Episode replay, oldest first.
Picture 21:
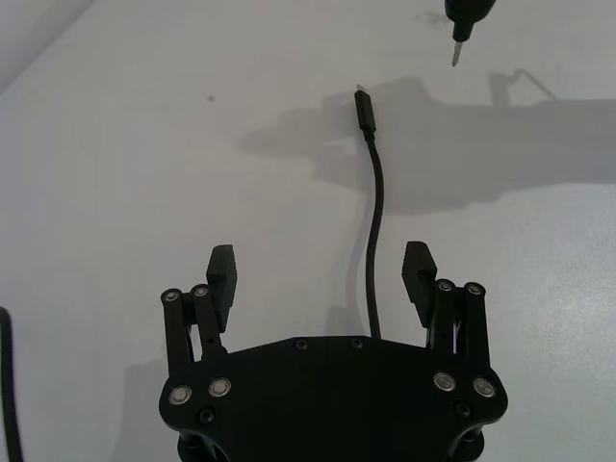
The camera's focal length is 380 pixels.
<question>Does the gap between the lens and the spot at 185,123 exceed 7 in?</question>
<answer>Yes</answer>
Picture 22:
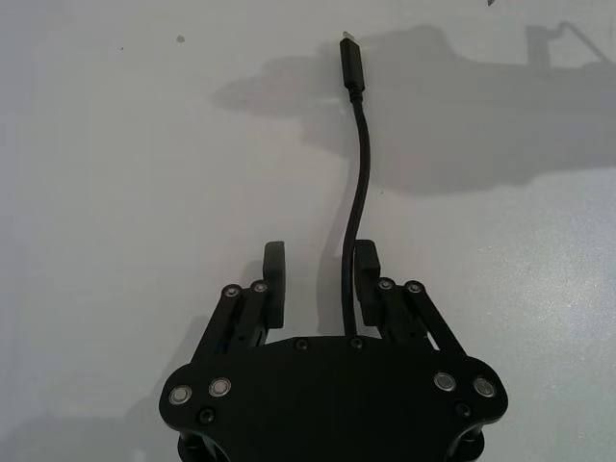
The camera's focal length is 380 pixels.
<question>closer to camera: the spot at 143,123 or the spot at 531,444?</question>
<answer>The spot at 531,444, by the look of it.</answer>
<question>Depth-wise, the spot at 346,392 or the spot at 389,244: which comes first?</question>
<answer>It looks like the spot at 346,392 is nearer.</answer>
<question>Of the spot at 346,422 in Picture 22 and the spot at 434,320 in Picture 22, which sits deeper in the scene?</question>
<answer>The spot at 434,320 in Picture 22 is the farther one.</answer>
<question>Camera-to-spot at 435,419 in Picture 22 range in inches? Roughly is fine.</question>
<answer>4 in or so.</answer>
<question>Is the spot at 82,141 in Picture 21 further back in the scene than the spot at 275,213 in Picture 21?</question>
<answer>Yes</answer>
